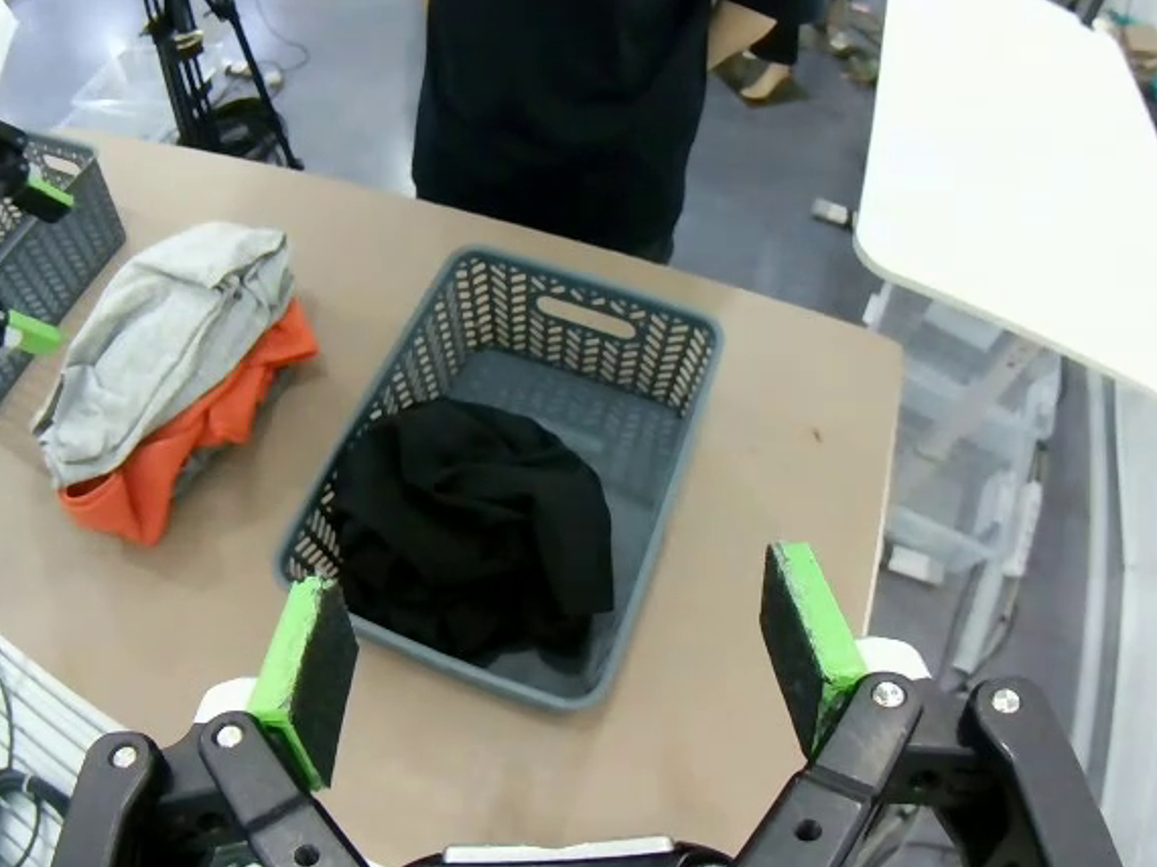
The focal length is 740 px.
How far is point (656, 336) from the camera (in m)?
0.57
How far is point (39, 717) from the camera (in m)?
0.56
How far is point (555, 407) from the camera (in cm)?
63.5
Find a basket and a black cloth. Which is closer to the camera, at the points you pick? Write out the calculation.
Basket: pixel (577, 354), depth ~ 62.6 cm
Black cloth: pixel (471, 518), depth ~ 44.8 cm
Comparison: 44.8 < 62.6
Closer: black cloth
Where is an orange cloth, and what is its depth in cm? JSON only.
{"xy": [124, 502], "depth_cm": 50.5}
